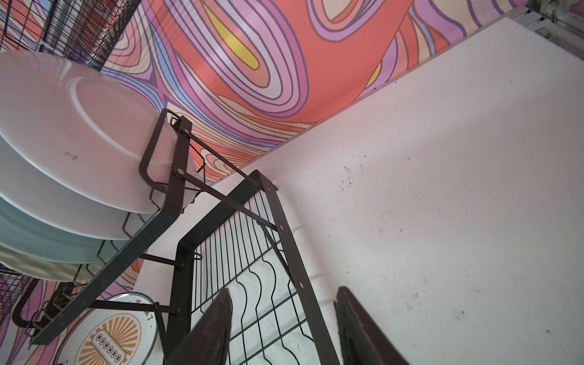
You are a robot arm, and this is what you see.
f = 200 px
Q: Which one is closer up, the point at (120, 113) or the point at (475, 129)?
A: The point at (120, 113)
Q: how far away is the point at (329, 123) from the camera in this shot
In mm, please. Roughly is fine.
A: 480 mm
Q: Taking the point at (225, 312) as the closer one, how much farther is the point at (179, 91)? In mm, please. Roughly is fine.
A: 422 mm
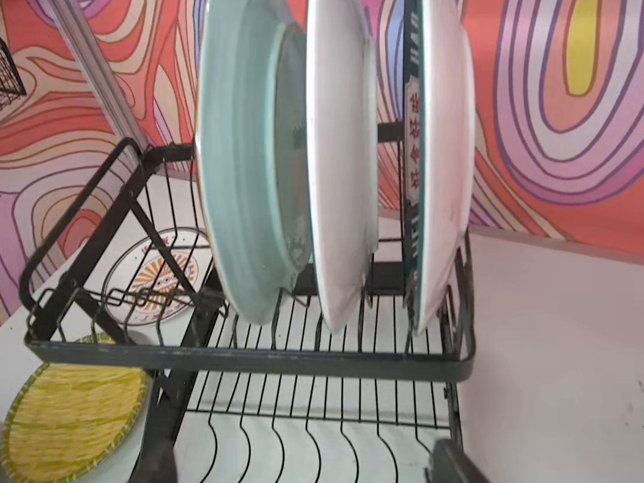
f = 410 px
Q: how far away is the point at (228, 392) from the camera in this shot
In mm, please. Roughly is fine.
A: 477 mm
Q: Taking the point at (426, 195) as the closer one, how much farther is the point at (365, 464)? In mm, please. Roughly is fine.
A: 254 mm
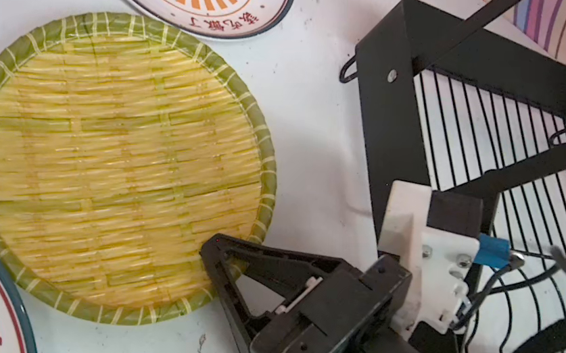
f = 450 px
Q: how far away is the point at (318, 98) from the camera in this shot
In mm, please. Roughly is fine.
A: 386 mm
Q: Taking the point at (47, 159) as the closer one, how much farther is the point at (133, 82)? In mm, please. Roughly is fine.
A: 48 mm
